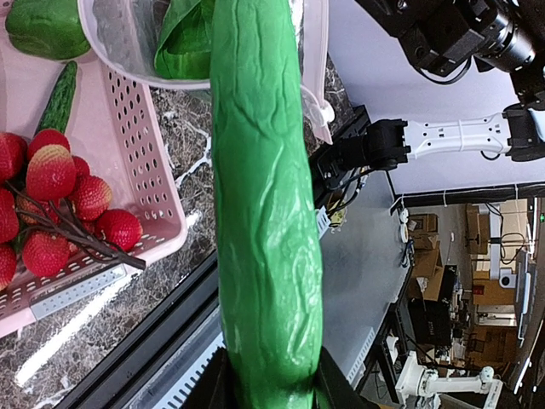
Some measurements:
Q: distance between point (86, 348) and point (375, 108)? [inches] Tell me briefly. The straight-line distance between point (86, 348) and point (375, 108) is 30.1 inches.
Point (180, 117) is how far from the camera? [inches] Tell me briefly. The camera sees point (180, 117) at a depth of 13.1 inches.
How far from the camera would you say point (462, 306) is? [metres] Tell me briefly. The distance between the lens and point (462, 306) is 3.091 metres.
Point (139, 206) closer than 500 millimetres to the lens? Yes.
